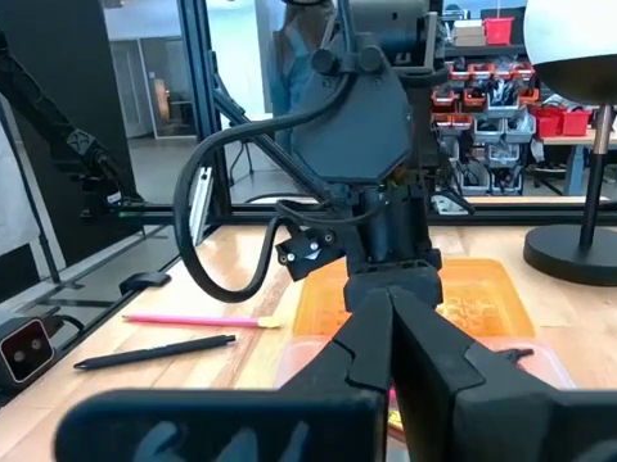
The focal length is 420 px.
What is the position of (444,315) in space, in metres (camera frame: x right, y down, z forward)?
(0.146, 0.090, 0.432)

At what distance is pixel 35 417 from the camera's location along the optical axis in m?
0.349

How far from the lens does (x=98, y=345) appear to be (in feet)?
1.430

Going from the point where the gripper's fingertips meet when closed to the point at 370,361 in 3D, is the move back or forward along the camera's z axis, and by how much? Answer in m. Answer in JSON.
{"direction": "back", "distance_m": 0.042}

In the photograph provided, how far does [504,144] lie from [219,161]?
5.761ft

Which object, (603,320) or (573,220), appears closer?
(603,320)

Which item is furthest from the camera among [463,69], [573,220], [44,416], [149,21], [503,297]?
[149,21]

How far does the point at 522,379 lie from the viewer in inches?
2.28

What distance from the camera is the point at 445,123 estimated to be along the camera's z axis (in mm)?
2112

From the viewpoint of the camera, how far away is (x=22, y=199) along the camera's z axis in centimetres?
231.1

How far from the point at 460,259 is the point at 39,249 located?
253.9cm

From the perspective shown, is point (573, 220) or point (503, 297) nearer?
point (503, 297)

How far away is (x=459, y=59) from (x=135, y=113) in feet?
12.345

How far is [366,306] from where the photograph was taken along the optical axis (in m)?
0.091

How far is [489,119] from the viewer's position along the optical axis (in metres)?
2.063

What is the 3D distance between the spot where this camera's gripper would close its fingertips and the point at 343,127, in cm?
13.5

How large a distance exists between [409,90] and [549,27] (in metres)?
0.290

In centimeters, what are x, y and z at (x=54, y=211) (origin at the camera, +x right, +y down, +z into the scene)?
(-142.7, -11.2, 247.2)

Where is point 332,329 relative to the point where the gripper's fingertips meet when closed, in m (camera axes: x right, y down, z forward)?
(0.005, 0.081, 0.315)

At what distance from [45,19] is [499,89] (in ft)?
7.886

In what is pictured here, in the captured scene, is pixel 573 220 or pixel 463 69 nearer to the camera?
pixel 573 220

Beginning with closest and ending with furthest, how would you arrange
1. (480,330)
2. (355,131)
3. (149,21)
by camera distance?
(355,131)
(480,330)
(149,21)

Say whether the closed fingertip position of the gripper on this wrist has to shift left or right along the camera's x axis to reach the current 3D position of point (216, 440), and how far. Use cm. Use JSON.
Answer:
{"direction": "left", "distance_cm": 2.8}

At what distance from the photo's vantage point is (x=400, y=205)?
0.285m

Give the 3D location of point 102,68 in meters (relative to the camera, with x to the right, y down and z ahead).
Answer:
(-1.283, -1.019, 2.714)

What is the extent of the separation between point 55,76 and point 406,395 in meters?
2.851

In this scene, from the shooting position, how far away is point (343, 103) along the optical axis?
8.68 inches
